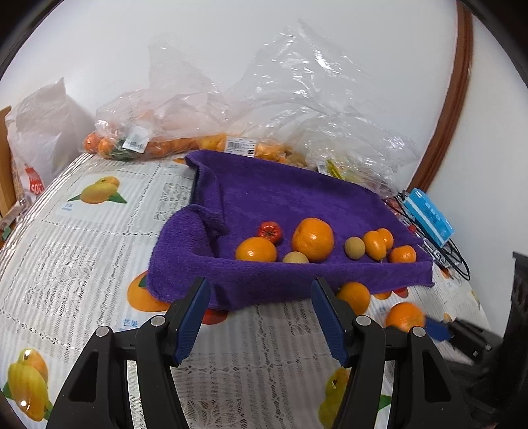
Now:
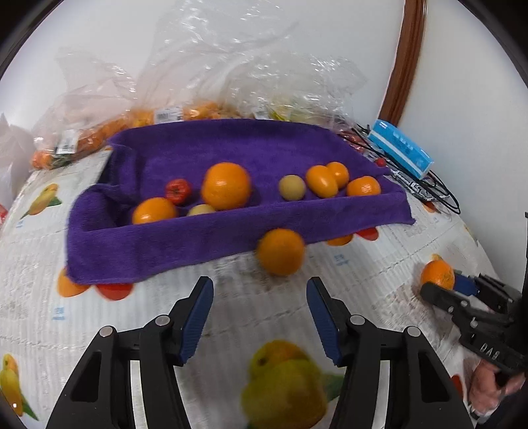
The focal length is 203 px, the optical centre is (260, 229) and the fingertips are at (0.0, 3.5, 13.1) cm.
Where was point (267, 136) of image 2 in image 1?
[325, 190]
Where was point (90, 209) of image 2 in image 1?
[194, 230]
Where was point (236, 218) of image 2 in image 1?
[331, 271]
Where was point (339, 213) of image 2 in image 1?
[388, 275]
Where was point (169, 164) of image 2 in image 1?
[246, 198]
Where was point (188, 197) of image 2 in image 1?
[277, 240]
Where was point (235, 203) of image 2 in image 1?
[322, 257]
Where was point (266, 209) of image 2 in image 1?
[349, 267]
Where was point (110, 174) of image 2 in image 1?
[196, 194]
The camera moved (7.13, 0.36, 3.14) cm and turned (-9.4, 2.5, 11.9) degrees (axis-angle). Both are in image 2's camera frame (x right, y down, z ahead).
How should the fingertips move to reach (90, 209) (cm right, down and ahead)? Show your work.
Match in image 1: (194, 230)
Lens distortion: too large to triangulate
Depth by eye ≈ 11.4 cm
Right of the camera ≈ -12.9 cm
Down from the camera ≈ -1.5 cm
Offset = (right, down, depth) − fingertips = (-12.9, -1.5, 11.4) − (0.0, 3.5, 13.1) = (-12.9, -5.0, -1.7) cm
Between the fingers? no
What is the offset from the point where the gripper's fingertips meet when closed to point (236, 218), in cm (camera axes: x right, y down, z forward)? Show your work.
Match in image 1: (331, 271)
Lens distortion: small
With the camera's turn undone = (331, 271) rotated by (9.4, -2.5, -11.9) degrees = (324, 223)
Shift in x = 324 − 236 = 88 px
Pixels from centre = 324 − 260 = 64 px
Depth = (focal length × move right − pixels from centre × move ahead) / shift = (203 × 7.13 − 64 × 3.14) / 88 = (1447.39 − 200.96) / 88 = 1246.43 / 88 = 14.2 cm
Right of the camera = (x − centre x) × depth / focal length = (236 − 260) × 14.2 / 203 = -1.7 cm
Down from the camera = (y − centre y) × depth / focal length = (218 − 229) × 14.2 / 203 = -0.8 cm
Offset = (right, down, depth) − fingertips = (-1.7, -0.8, 14.2) − (0.0, 3.5, 13.1) = (-1.7, -4.3, 1.1) cm
Between the fingers? no
